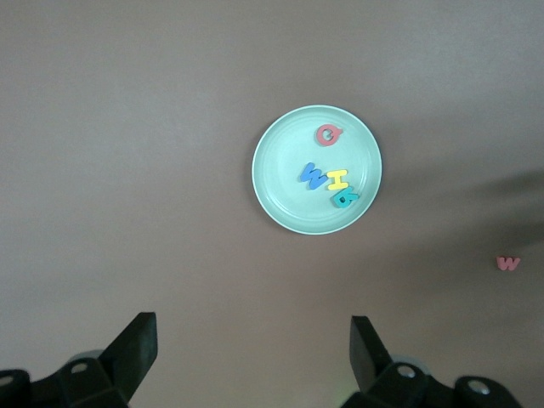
- In the wrist camera image, what side-to-side and up-down translation aligns the tool tip with the mint green plate at (287,146)?
- right 30 mm and up 126 mm
- how far in front of the tool tip is the mint green plate at (287,146), along the approach
- 365 mm
